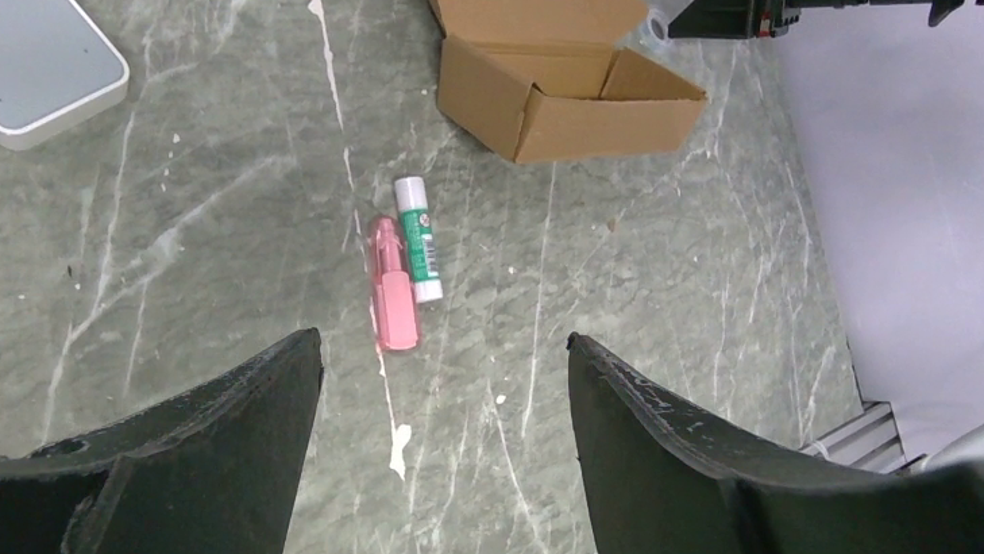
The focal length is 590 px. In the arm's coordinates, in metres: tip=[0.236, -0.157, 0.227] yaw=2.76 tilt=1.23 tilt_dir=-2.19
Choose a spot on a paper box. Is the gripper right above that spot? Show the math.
Paper box: at (633, 108)
Spot straight below the gripper: (241, 390)
Offset right in the image ~ 0.198 m
Offset up in the image ~ 0.184 m
Image right, in the arm's axes = (cos(yaw), sin(yaw)) = (cos(2.76), sin(2.76)) = (-0.928, 0.372)
Image up, in the arm's axes = (-sin(yaw), cos(yaw)) = (-0.372, -0.928)
Move = offset right * image right + offset up * image up = 0.198 * (-0.928, 0.372) + 0.184 * (-0.372, -0.928) = (-0.252, -0.097) m
New position = tip + move = (0.236, -0.157) + (-0.252, -0.097) = (-0.016, -0.254) m
Length of the move = sqrt((-0.252)**2 + (-0.097)**2) = 0.270 m
Lined up (within 0.02 m)? 0.270 >= 0.02, so no
